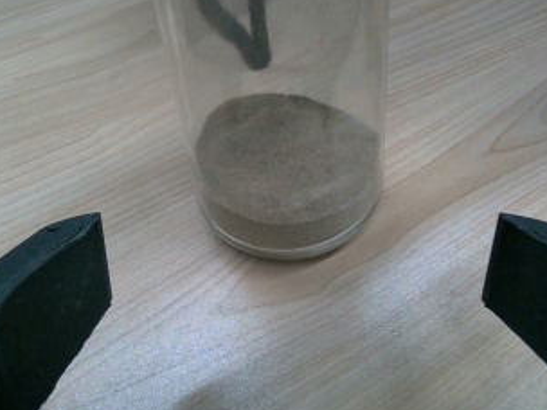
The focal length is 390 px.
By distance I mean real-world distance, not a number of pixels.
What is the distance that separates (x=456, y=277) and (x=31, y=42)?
0.332 meters

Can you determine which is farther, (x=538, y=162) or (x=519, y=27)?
(x=519, y=27)

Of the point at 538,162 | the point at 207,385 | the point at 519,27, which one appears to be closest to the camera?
the point at 207,385

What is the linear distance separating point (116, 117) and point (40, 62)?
3.94 inches

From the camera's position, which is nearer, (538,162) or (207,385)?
(207,385)

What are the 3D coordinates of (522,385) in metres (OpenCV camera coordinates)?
(0.079, 0.057, 0.126)

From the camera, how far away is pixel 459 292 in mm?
147

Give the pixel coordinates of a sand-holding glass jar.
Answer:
(283, 124)

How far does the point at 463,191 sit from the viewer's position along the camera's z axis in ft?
0.578

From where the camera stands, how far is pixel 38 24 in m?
0.312

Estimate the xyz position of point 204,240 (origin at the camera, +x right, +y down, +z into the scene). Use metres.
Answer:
(-0.031, 0.016, 0.173)

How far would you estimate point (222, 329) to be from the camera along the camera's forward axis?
14.5 cm

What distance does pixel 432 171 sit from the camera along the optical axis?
0.185 metres

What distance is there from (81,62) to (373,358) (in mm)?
267

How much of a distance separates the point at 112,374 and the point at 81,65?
8.64 inches

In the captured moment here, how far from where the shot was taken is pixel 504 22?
26.9 cm

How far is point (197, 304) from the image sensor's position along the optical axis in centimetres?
15.2

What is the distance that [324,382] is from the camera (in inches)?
5.17
